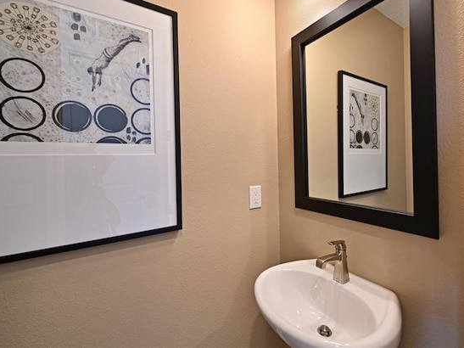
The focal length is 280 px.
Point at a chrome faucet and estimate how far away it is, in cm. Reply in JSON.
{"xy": [337, 261], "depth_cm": 96.0}
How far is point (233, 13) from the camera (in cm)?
115.4
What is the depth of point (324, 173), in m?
1.112
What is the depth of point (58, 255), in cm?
82.7
